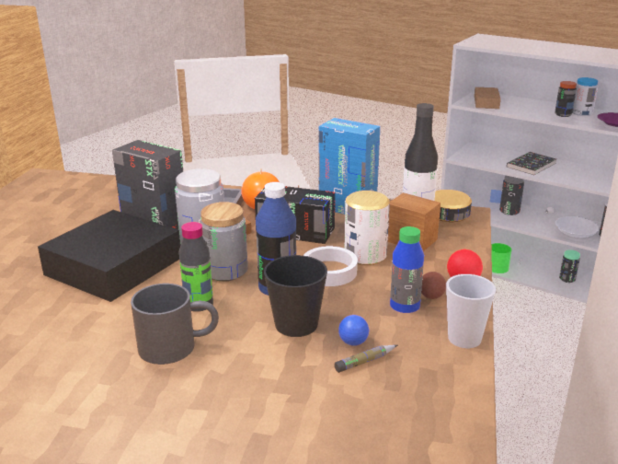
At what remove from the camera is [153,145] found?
1253 millimetres

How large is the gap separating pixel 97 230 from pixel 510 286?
195.1 centimetres

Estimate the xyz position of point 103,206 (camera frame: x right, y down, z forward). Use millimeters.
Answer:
(-414, -51, 1394)

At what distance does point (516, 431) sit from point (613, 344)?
917 mm

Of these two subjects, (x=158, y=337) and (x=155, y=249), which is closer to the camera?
(x=158, y=337)

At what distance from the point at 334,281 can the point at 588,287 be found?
6.257 feet

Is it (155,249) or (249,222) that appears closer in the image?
(155,249)

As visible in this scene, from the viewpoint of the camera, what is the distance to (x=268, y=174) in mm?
1355

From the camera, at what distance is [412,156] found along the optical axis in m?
1.239

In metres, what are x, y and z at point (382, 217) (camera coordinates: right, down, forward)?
(0.121, -0.024, 1.142)

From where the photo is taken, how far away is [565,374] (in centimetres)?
224.6

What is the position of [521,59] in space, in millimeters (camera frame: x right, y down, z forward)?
(816, -661, 2640)

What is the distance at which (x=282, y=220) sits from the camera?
3.408 feet

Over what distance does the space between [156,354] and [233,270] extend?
0.230m

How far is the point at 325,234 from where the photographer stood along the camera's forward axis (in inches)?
48.72

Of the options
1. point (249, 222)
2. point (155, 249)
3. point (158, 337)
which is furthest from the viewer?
point (249, 222)

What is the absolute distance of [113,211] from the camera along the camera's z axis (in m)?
1.244

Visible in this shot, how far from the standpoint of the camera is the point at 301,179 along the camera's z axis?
99.31 inches

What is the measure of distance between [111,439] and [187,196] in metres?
0.464

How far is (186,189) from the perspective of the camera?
1.163 m

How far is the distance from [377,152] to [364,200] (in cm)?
20.0

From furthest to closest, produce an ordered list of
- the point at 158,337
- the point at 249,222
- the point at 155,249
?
the point at 249,222 → the point at 155,249 → the point at 158,337
